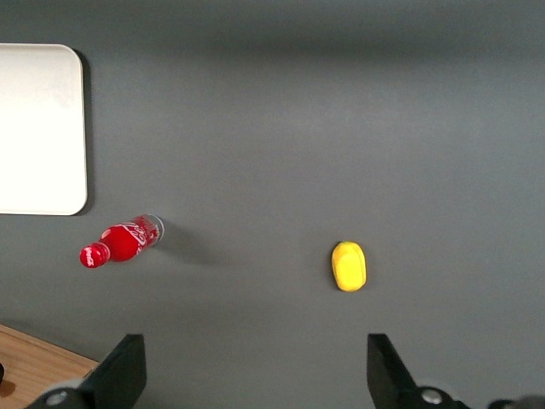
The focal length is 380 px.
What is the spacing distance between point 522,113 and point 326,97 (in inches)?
12.12

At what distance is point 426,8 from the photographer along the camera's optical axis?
1.878ft

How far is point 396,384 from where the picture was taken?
10.4 centimetres

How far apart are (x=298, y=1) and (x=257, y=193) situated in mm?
300

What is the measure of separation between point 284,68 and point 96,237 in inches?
16.17

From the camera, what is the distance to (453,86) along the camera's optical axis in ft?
1.91

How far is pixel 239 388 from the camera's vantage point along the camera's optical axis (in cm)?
64.8

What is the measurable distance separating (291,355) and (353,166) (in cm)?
33.5

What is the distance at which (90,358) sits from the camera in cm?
64.9

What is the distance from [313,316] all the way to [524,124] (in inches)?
17.96

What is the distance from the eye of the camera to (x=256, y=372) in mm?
644

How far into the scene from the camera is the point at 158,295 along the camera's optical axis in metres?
0.63

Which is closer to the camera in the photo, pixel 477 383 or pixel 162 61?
pixel 162 61

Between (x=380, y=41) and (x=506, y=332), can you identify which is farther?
(x=506, y=332)

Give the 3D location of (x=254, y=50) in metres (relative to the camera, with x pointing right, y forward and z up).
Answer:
(-0.027, 0.586, 0.238)

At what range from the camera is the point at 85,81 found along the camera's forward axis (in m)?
0.60

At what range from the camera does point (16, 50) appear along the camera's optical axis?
59.5 centimetres

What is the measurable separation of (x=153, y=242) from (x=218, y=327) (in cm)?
18.6

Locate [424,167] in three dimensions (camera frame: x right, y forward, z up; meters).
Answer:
(0.241, 0.598, 0.058)

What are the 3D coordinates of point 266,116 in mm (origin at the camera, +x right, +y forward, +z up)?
(-9, 596, 137)
